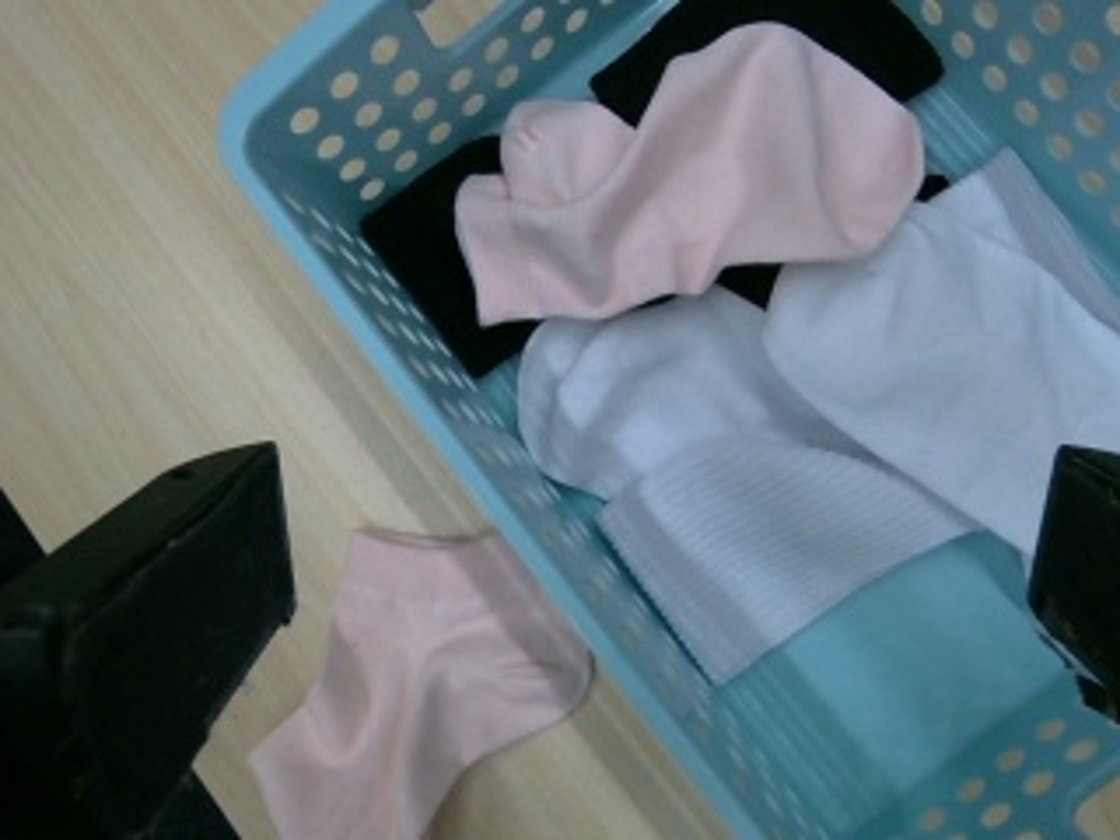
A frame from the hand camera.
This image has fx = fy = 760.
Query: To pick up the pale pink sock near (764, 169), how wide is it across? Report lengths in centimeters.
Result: 6.2 centimetres
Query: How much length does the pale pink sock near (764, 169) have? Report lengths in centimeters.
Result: 14.4 centimetres
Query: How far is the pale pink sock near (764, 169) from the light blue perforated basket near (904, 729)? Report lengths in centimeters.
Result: 18.6 centimetres
